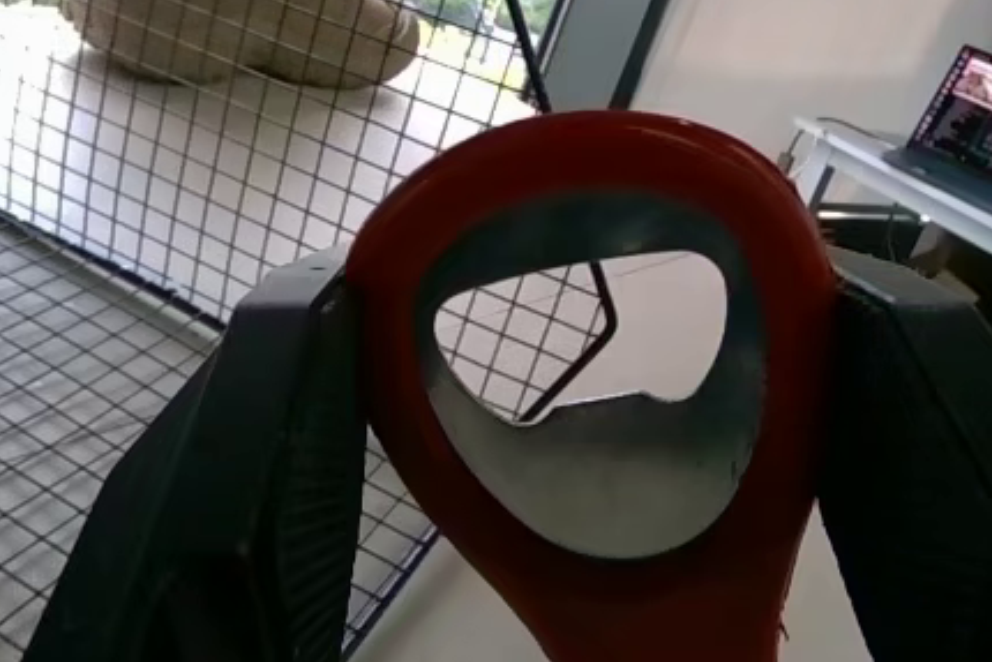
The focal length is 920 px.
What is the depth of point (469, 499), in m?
0.090
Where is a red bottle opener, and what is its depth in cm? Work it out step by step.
Position in the image: (624, 503)
Edges: (370, 409), (817, 453)
Size in pixels = √((817 − 370)² + (453 − 409)²) = 449 px
Actual size ≈ 4.2 cm
Depth = focal length × actual size ÷ size in pixels = 920 × 4.2 ÷ 449 = 8.6 cm
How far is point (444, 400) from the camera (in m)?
0.093
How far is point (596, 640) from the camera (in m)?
0.089
